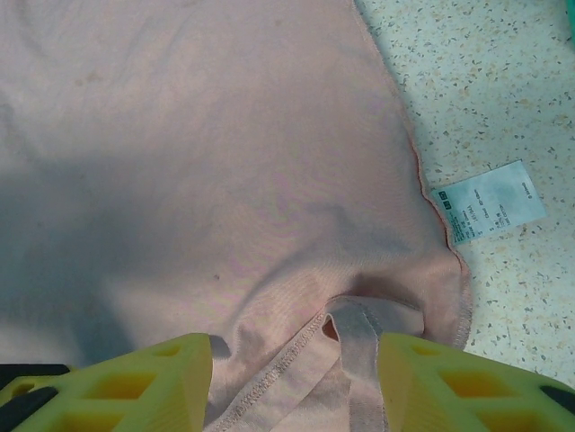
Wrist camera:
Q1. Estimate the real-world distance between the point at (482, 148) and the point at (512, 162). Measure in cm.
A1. It's about 1.8 centimetres.

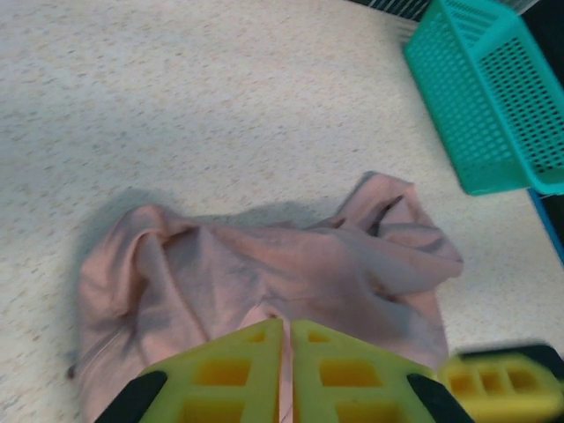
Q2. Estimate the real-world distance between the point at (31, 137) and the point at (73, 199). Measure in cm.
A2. It's about 6.0 centimetres.

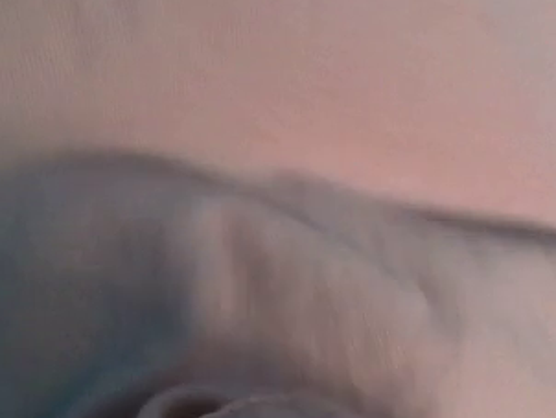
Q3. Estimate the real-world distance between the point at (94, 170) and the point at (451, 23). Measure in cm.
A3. It's about 8.6 centimetres.

